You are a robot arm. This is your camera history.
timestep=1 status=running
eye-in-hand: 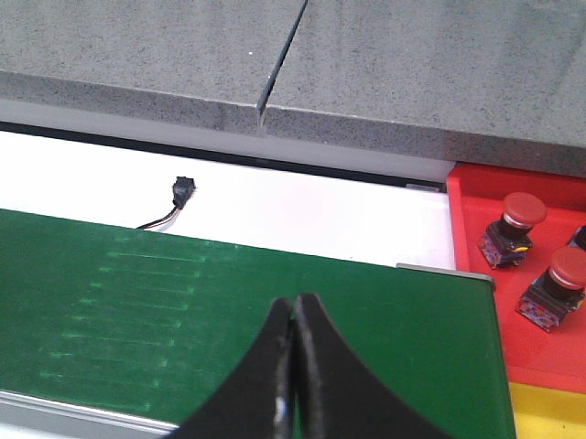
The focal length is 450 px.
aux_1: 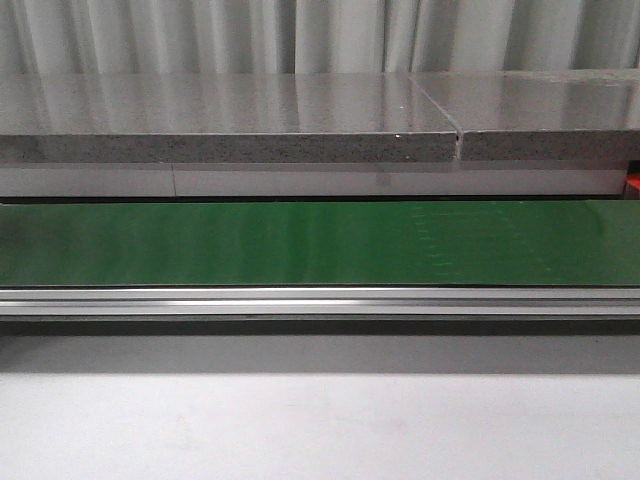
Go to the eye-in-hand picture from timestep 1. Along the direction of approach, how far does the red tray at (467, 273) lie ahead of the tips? Around 22.8cm forward.
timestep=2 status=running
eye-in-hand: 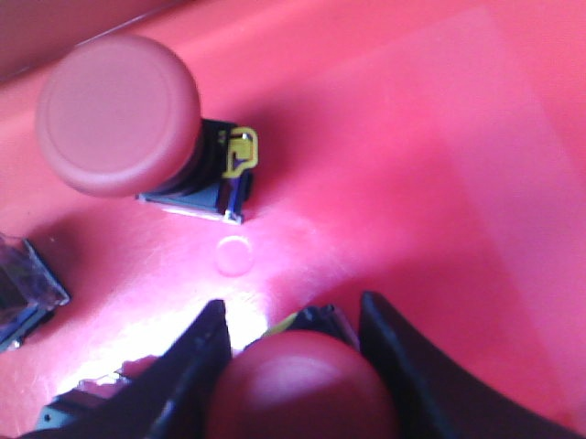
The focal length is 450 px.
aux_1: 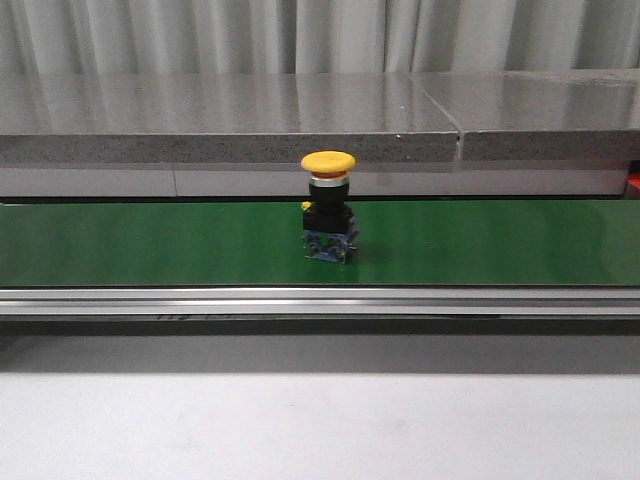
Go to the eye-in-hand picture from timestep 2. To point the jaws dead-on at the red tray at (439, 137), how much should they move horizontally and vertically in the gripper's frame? Jog 5.1cm right and 3.7cm up.
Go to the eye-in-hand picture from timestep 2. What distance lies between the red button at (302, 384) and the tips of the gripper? My estimate: 3.4cm.
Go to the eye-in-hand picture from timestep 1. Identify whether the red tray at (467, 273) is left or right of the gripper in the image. Should be right.
